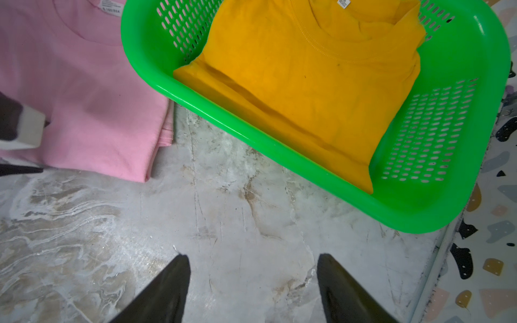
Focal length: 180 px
(1) What translation of the gripper, in its own frame, lands the fingertips on the yellow shirt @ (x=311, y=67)?
A) right: 2.8 inches; down: 3.3 inches; forward: 7.7 inches B) left: 2.8 inches; up: 3.3 inches; forward: 7.7 inches C) left: 2.8 inches; down: 3.3 inches; forward: 7.7 inches D) right: 2.8 inches; up: 3.3 inches; forward: 7.7 inches
Solution: D) right: 2.8 inches; up: 3.3 inches; forward: 7.7 inches
(2) Left of the end effector or right of it, where's the pink t-shirt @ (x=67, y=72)?
A) right B) left
Solution: B) left
(3) vertical distance from gripper axis to the pink t-shirt (gripper frame)?
A) down: 3.1 inches B) up: 3.1 inches
Solution: B) up: 3.1 inches
